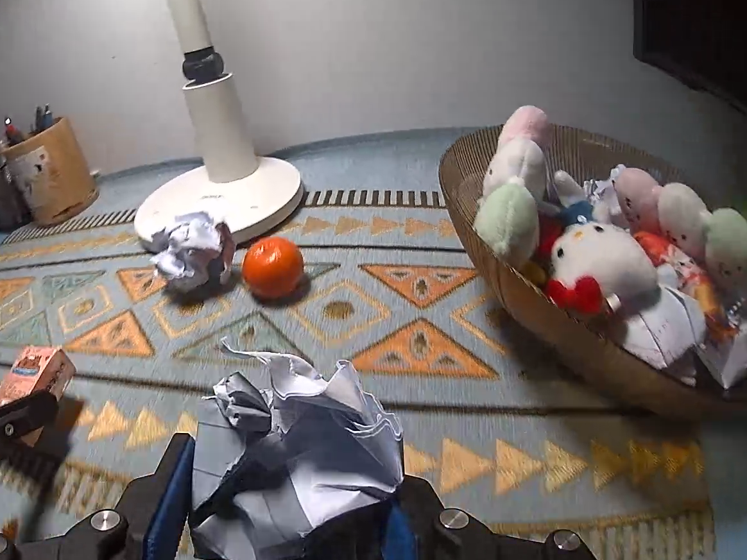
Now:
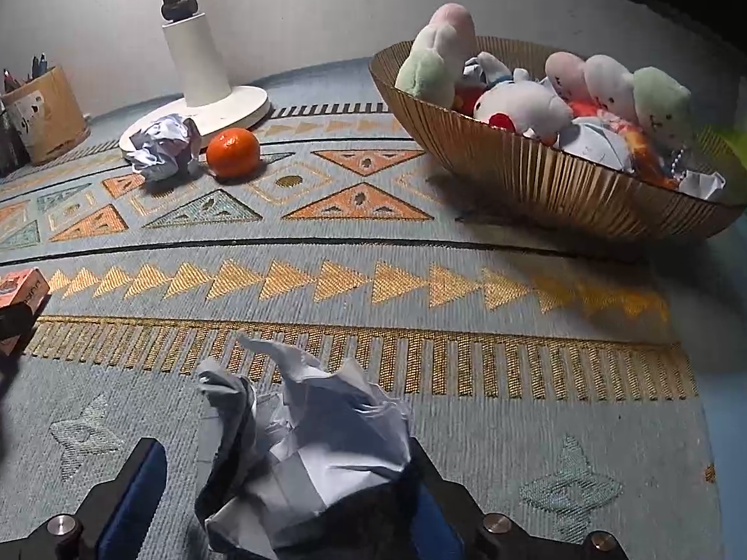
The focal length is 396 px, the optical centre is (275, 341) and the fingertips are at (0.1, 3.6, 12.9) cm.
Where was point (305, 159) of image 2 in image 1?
[353, 276]
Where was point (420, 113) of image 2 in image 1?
[498, 269]
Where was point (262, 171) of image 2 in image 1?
[305, 290]
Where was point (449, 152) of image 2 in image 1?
[520, 310]
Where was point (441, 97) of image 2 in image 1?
[527, 248]
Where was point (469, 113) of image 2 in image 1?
[548, 261]
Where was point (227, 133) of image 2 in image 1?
[266, 244]
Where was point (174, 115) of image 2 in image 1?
[203, 214]
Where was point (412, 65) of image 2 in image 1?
[502, 207]
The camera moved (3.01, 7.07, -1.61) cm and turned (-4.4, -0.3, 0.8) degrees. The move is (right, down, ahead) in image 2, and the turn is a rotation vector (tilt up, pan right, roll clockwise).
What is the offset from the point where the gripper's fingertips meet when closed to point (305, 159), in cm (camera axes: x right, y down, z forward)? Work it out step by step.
In image 1: (353, 276)
Lens distortion: too large to triangulate
Depth ≈ 26.9 cm
Right of the camera ≈ 2.2 cm
Down from the camera ≈ -13.4 cm
From the fingertips = (right, down, depth) − fingertips = (2.2, -13.4, 26.9) − (0.1, 3.6, 12.9) = (2.1, -17.0, 14.0) cm
Between the fingers? no
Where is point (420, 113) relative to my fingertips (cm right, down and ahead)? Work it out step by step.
In image 1: (498, 269)
Lens distortion: too large to triangulate
Depth ≈ 15.2 cm
Right of the camera ≈ 6.7 cm
Down from the camera ≈ -10.5 cm
From the fingertips = (right, down, depth) − fingertips = (6.7, -10.5, 15.2) − (0.1, 3.6, 12.9) = (6.6, -14.1, 2.3) cm
Between the fingers? no
